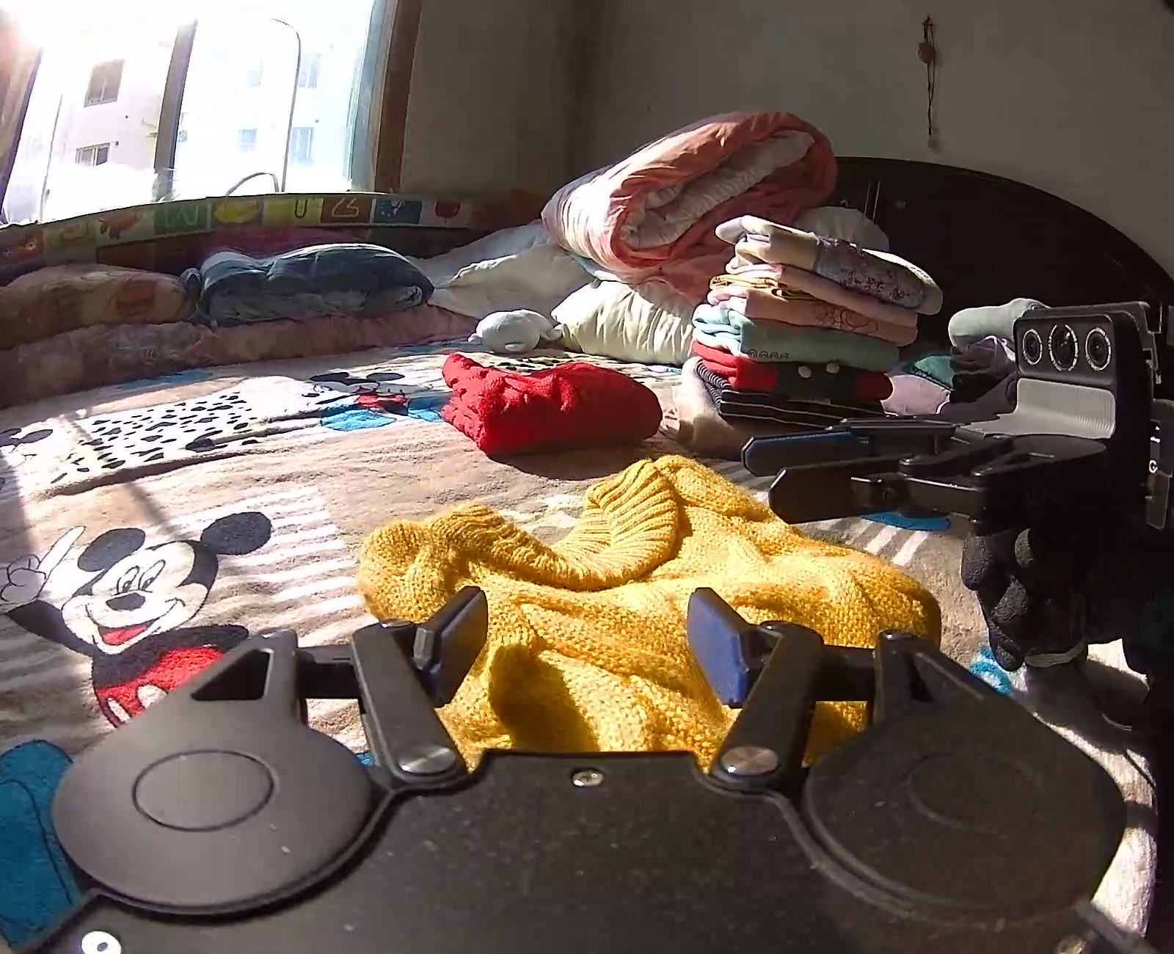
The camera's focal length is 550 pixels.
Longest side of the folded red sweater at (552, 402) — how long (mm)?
231 millimetres.

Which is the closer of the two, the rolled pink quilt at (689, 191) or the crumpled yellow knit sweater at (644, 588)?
The crumpled yellow knit sweater.

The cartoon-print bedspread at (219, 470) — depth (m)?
0.416 metres.

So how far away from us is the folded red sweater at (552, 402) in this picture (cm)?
50.6 centimetres.

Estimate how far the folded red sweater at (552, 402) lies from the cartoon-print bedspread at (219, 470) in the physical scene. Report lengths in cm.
32.1 centimetres.

